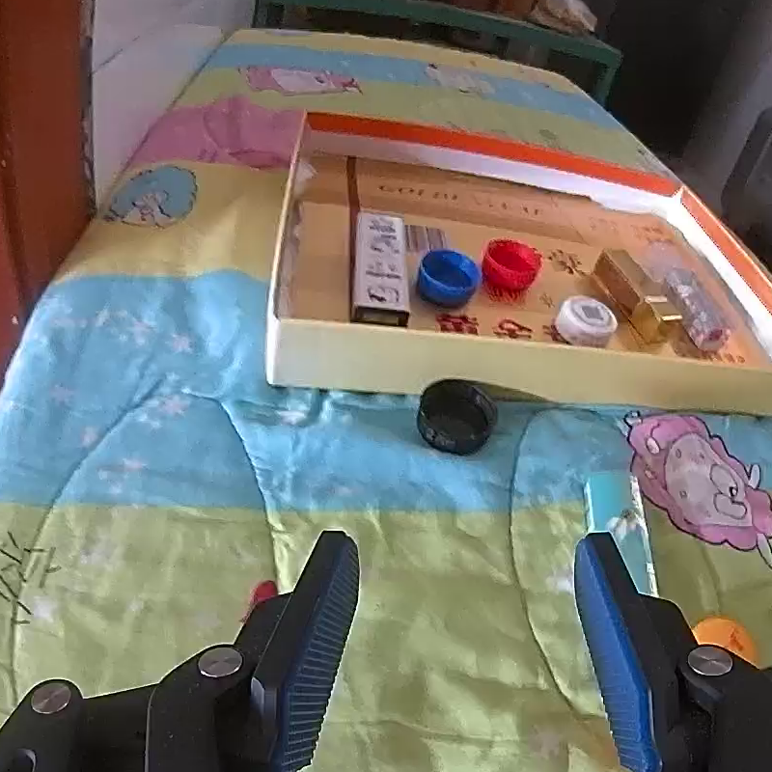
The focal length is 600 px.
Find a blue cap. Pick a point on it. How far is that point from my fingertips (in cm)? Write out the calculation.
Where the fingertips would meet: at (469, 547), depth: about 13.1 cm
Blue cap: at (446, 277), depth: about 29.2 cm
Forward = object depth - fingertip depth = 29.2 - 13.1 = 16.1 cm
Right of the fingertips: about -1.2 cm
Down from the fingertips: about -9.1 cm
Straight-line distance = sqrt(forward^2 + right^2 + down^2) = sqrt(16.1^2 + (-1.2)^2 + (-9.1)^2) = 18.5 cm
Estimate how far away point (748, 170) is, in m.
1.674
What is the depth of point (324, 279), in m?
0.269
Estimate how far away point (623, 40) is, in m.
1.946
